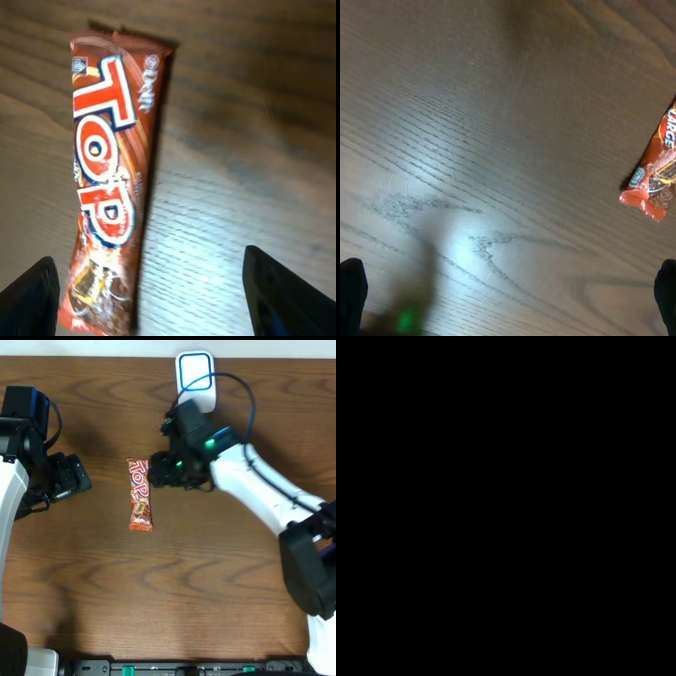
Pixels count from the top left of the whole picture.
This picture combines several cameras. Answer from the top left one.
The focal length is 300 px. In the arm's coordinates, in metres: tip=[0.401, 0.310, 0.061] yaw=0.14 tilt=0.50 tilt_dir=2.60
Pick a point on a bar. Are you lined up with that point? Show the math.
Bar: pixel (104, 187)
Spot straight below the gripper: (192, 221)
Offset right in the image: about -0.037 m
Offset up in the image: about 0.019 m
Image right, in the arm's axes = (cos(yaw), sin(yaw)) = (cos(0.14), sin(0.14)) = (0.990, 0.140)
Image up, in the arm's axes = (-sin(yaw), cos(yaw)) = (-0.140, 0.990)
Move = offset right * image right + offset up * image up = -0.037 * (0.990, 0.140) + 0.019 * (-0.140, 0.990) = (-0.039, 0.014) m
Target = tip + move = (0.401, 0.310) + (-0.039, 0.014) = (0.362, 0.324) m
Distance to move = sqrt((-0.039)^2 + 0.014^2) = 0.041 m
Lined up (within 0.02 m)? 0.041 >= 0.02, so no
